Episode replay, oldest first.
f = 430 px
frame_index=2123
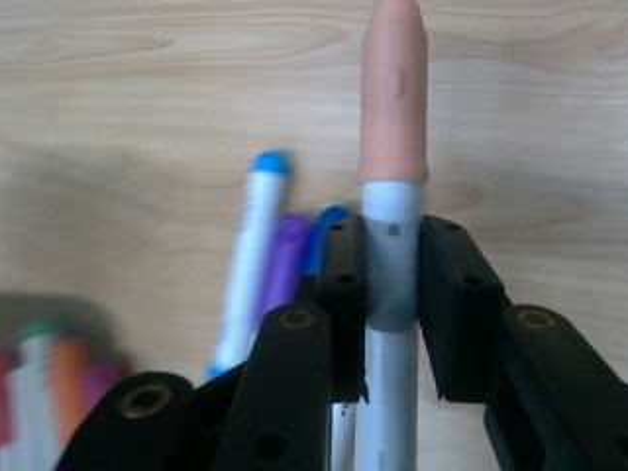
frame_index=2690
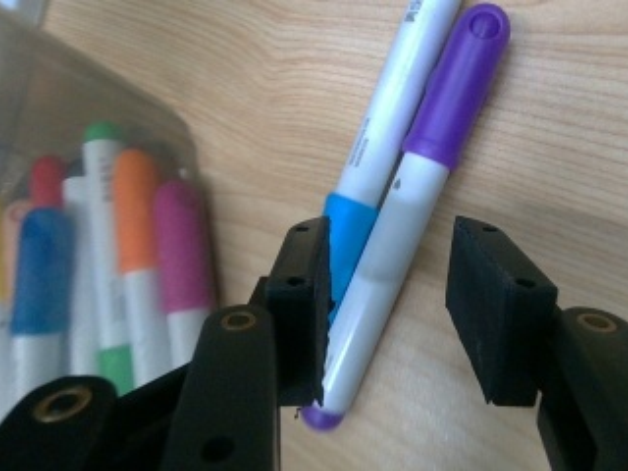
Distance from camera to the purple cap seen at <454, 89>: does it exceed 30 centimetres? no
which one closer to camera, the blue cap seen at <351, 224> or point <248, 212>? the blue cap seen at <351, 224>
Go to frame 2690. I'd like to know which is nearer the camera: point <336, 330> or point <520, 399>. point <520, 399>
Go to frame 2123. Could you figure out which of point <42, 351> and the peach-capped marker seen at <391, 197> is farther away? point <42, 351>
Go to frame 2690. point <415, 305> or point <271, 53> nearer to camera point <415, 305>
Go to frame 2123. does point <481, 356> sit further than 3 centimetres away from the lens yes
